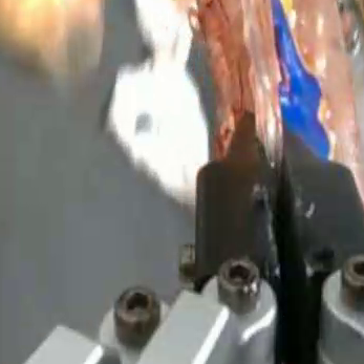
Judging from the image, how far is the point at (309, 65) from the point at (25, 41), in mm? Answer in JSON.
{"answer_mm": 166}
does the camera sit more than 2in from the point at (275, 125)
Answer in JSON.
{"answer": true}
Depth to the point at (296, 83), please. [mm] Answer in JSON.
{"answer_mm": 142}
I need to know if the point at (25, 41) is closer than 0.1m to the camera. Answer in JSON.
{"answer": false}
